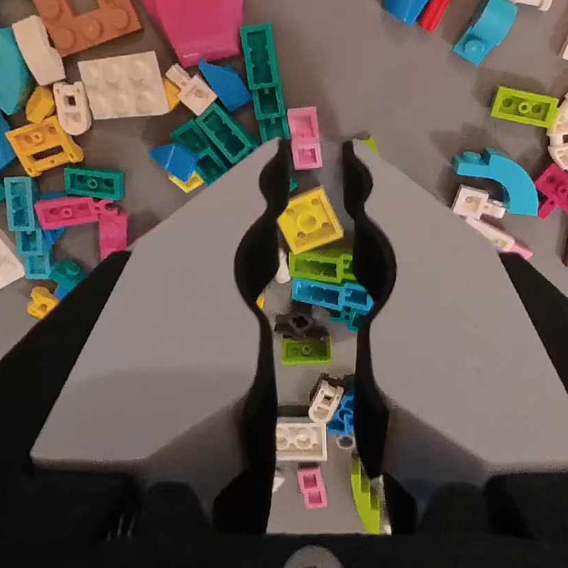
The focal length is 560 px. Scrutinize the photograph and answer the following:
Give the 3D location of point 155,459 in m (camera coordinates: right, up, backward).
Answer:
(-0.014, -0.019, -0.069)

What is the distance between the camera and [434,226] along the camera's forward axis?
0.10m

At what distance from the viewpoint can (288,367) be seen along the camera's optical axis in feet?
0.63

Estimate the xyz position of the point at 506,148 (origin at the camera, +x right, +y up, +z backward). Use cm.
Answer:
(6.3, 3.9, -14.8)

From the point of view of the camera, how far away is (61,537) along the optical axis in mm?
64

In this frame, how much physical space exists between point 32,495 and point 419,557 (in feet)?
0.14

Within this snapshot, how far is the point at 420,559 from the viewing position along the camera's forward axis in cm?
5.6

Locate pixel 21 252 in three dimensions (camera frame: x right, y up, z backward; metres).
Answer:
(-0.078, 0.012, -0.173)

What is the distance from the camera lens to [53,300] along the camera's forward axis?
182mm

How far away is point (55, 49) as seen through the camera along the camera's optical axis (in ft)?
0.47

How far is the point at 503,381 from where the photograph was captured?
7.4cm

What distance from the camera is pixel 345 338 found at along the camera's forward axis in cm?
18.4

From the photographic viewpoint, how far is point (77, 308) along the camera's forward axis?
0.09 metres
